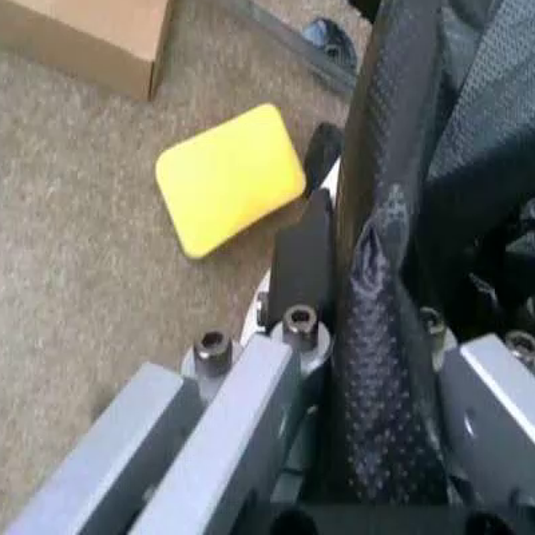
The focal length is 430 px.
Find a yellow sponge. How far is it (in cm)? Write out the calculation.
Location: (229, 178)
Edges: (167, 211), (294, 151)
Size in pixels = sqrt((294 - 167)^2 + (211 - 151)^2) = 140 px
True size: about 11.5 cm
Depth = focal length * true size / size in pixels = 430 * 11.5 / 140 = 35.3 cm
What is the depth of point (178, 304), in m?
0.339
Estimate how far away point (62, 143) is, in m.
0.324
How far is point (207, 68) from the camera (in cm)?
38.4
